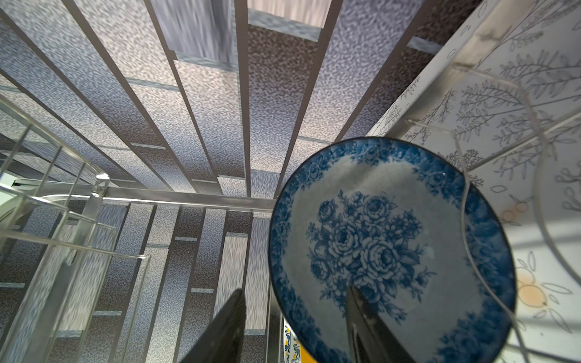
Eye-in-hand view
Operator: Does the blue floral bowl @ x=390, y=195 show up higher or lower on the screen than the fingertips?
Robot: higher
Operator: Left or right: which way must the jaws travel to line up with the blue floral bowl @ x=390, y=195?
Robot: right
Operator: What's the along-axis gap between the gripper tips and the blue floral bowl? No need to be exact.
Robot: 2 in
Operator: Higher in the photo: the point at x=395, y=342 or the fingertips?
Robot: the fingertips
